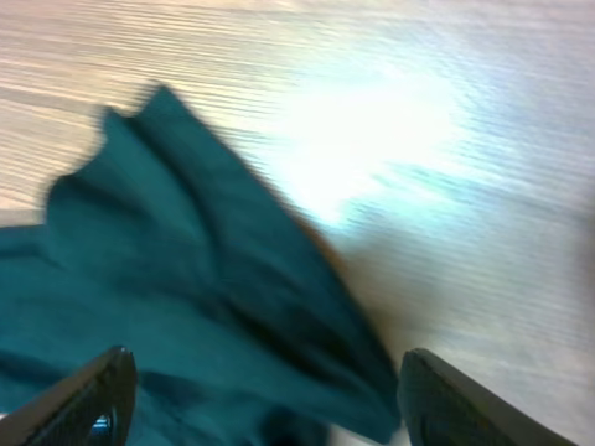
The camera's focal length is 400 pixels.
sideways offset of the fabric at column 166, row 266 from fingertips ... 7.5 cm left.
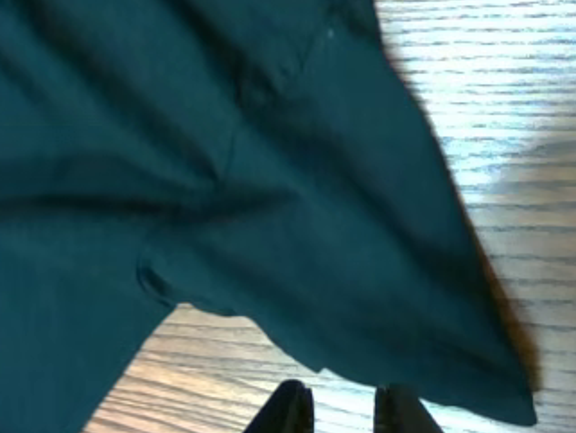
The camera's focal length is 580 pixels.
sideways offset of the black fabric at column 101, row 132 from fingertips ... 11.2 cm left.
